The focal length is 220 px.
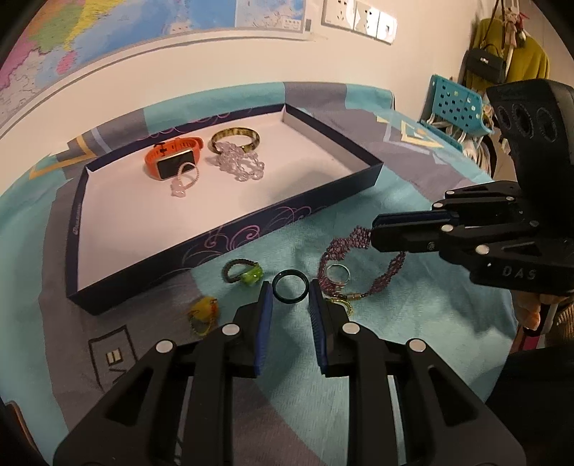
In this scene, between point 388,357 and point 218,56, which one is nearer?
point 388,357

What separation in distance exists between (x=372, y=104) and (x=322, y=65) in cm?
19.4

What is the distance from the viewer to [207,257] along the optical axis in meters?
0.15

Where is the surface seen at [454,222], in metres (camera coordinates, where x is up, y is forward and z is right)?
(0.005, 0.106, 0.100)

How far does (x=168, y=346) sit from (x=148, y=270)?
2.79 inches

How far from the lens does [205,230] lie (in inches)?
6.55

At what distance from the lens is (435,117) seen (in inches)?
25.99

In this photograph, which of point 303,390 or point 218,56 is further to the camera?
point 218,56

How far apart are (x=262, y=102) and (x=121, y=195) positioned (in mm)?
284

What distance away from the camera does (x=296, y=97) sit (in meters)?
0.38

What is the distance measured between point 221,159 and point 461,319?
27.3 centimetres

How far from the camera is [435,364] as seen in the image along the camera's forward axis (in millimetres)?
52

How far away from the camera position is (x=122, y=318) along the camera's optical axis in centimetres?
11.2

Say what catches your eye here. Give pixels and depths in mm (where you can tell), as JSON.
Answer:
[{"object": "tabletop", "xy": [413, 323], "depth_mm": 133}, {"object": "silver ring", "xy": [338, 273]}, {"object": "dark ring", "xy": [290, 286]}, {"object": "purple beaded bracelet", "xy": [359, 265]}]

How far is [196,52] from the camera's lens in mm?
235

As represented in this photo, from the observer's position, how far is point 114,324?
107mm

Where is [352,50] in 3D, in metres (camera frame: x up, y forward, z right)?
(0.414, 0.363, 0.144)

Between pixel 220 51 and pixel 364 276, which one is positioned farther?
pixel 220 51
